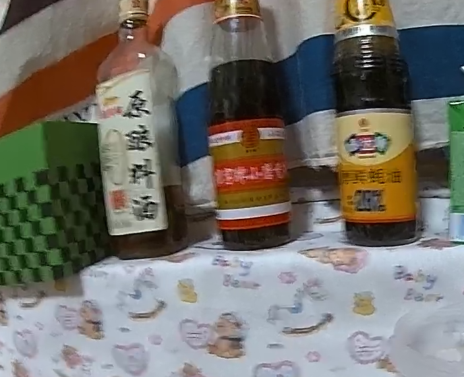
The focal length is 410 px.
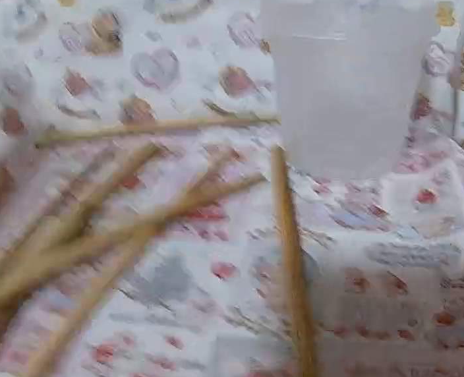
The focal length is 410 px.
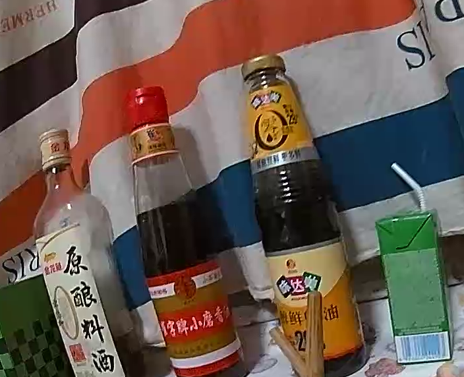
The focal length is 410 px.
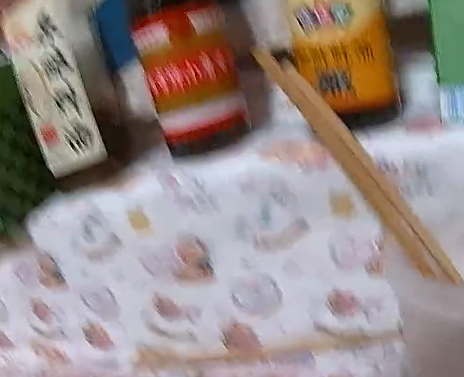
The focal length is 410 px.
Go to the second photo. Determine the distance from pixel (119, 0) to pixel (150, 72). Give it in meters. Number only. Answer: 0.064
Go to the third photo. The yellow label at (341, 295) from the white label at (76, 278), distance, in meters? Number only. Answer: 0.222
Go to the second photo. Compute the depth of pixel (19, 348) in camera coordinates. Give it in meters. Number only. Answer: 0.158
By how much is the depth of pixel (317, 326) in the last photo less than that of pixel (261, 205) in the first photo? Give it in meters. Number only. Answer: 0.042
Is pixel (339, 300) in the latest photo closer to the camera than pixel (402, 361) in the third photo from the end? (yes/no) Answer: no
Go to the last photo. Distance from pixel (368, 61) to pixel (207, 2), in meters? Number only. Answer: 0.111
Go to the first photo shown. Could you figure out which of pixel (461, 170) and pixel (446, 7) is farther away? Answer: pixel (446, 7)
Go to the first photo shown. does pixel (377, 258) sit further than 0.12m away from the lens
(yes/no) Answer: yes
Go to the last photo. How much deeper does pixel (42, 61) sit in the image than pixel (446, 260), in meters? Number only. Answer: 0.076
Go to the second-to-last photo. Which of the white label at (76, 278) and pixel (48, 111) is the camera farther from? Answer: pixel (48, 111)
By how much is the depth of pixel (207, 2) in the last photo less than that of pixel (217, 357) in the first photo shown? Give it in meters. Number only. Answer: 0.049
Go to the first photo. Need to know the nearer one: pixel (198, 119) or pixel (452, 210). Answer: pixel (452, 210)
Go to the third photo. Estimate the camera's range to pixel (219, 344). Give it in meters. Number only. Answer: 0.303
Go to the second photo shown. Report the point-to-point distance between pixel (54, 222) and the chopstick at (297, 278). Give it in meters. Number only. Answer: 0.156
